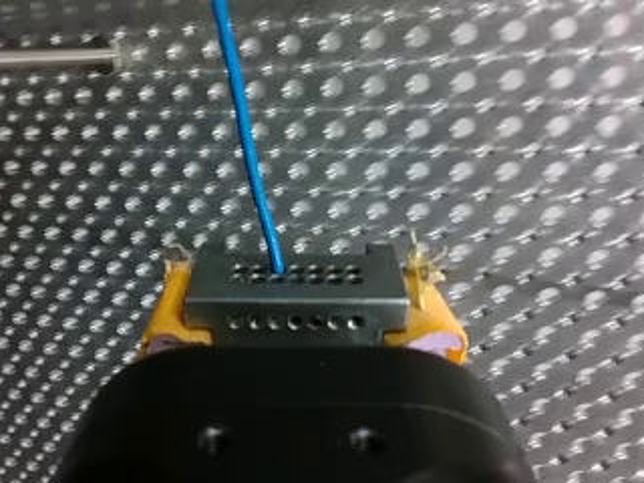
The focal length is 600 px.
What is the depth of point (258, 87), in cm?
29.9
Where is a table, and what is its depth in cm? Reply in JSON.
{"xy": [522, 151], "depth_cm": 27.0}
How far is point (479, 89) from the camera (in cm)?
26.8
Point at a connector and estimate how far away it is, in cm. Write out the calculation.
Position in the image: (292, 306)
Edge pixels: (186, 294), (407, 294)
Size in the image = 407 − 186 = 221 px
True size ≈ 4.3 cm
Distance from the camera = focal length × true size / size in the image = 600 × 4.3 / 221 = 11.7 cm
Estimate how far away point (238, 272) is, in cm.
12.4
